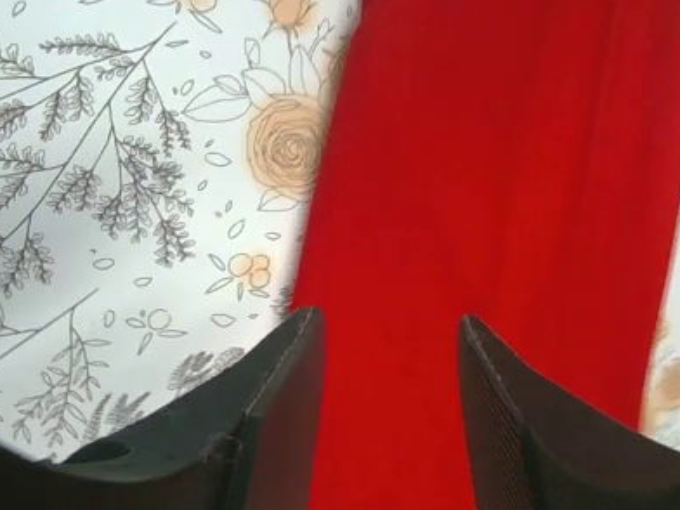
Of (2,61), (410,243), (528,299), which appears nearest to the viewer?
(2,61)

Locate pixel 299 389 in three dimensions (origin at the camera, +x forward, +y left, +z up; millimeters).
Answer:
(117, 7, -23)

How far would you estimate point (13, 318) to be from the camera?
0.813 feet

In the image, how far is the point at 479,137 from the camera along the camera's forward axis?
29.8cm

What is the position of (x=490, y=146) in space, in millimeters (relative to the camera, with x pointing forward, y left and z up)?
(301, -67, 49)

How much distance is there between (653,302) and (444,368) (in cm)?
12.7

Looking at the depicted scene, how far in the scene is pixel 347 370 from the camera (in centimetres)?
29.4

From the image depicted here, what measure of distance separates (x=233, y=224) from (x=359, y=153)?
0.059m

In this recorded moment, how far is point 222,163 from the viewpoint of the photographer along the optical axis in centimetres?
26.5

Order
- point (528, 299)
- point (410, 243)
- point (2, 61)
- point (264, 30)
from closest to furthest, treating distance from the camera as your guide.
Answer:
point (2, 61) < point (264, 30) < point (410, 243) < point (528, 299)

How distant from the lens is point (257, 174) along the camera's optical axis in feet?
0.886

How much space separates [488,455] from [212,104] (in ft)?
0.638

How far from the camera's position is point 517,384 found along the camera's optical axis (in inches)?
3.87

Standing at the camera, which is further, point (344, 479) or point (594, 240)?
point (594, 240)

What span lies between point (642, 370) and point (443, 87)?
18.9cm

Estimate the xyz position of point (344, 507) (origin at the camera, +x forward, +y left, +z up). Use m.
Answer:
(0.303, -0.002, -0.112)

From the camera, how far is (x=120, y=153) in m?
0.252

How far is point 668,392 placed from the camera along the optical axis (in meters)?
0.366

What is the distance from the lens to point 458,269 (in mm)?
306

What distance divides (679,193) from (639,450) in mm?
312

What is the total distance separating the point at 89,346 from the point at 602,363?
0.800ft

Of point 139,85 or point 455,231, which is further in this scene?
point 455,231

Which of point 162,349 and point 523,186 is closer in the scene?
point 162,349
